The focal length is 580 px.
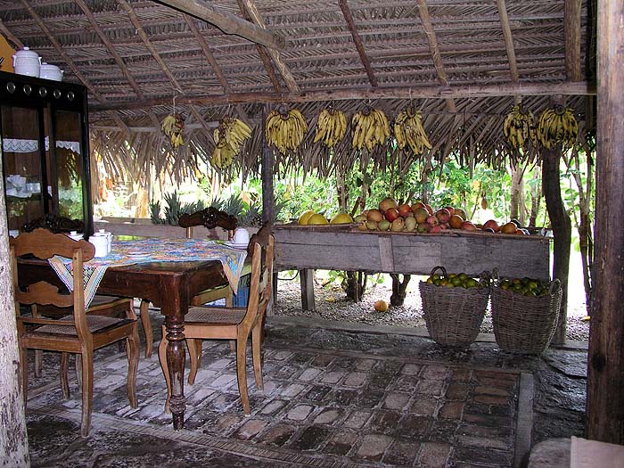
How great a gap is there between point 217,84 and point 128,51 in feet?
2.88

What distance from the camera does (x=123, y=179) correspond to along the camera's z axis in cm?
714

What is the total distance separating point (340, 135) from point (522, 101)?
1.62 meters

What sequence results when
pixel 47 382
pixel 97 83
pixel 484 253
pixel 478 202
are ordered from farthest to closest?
pixel 478 202 → pixel 97 83 → pixel 484 253 → pixel 47 382

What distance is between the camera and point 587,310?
5.96m

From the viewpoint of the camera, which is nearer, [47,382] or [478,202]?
[47,382]

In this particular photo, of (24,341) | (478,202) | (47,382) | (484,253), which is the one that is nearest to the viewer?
(24,341)

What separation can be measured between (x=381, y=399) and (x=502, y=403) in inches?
29.1

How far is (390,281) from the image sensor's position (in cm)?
806

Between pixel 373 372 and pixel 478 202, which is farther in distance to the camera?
pixel 478 202

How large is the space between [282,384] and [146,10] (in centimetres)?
336

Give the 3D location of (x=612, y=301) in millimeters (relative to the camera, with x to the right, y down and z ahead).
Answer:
(1114, 251, 2152)

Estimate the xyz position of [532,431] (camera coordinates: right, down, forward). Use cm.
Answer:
(125, 111, 329)

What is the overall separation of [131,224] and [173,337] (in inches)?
131

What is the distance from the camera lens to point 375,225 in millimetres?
5043

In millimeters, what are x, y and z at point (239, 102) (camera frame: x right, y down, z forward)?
(-695, -1262, 5562)

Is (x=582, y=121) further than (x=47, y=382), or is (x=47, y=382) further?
(x=582, y=121)

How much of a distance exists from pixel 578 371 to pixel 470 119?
2340 millimetres

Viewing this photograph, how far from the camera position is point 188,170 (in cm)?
718

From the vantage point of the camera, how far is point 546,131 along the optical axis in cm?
469

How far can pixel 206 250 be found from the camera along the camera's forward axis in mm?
3910

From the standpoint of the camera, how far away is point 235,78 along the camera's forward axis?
5.55 m

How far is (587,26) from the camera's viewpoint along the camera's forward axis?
165 inches
